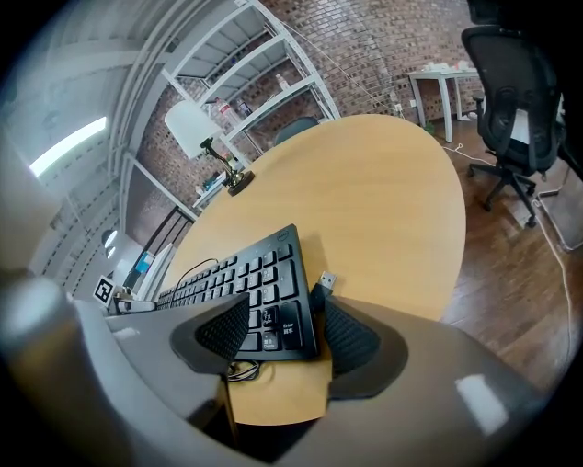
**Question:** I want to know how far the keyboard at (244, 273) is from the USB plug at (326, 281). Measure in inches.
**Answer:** About 3.1 inches.

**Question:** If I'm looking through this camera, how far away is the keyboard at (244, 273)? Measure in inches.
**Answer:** About 5.1 inches.

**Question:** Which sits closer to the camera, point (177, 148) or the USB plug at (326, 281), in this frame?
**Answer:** The USB plug at (326, 281).

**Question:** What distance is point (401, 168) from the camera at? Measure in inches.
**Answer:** About 5.6 inches.

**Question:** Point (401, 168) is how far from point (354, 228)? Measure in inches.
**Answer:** About 4.3 inches.

